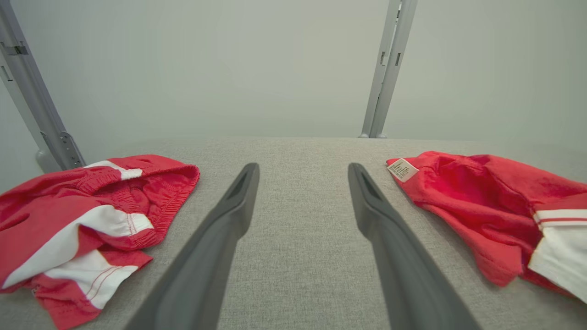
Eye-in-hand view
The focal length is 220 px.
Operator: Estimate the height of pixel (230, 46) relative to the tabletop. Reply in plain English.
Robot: It's 10.8 centimetres up.
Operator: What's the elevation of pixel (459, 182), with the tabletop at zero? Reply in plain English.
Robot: It's 2.7 centimetres up.
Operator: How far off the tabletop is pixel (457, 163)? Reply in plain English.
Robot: It's 4.5 centimetres up.
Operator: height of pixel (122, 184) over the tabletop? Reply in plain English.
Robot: It's 2.4 centimetres up.
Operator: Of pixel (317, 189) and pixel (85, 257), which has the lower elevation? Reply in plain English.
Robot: Pixel (317, 189) is lower.
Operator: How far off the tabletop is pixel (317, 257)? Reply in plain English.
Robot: It's 0.0 centimetres up.
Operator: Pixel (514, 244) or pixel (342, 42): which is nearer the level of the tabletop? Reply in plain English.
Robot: It's pixel (514, 244).
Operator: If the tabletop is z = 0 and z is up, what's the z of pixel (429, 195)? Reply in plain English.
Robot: Its height is 2.4 centimetres.
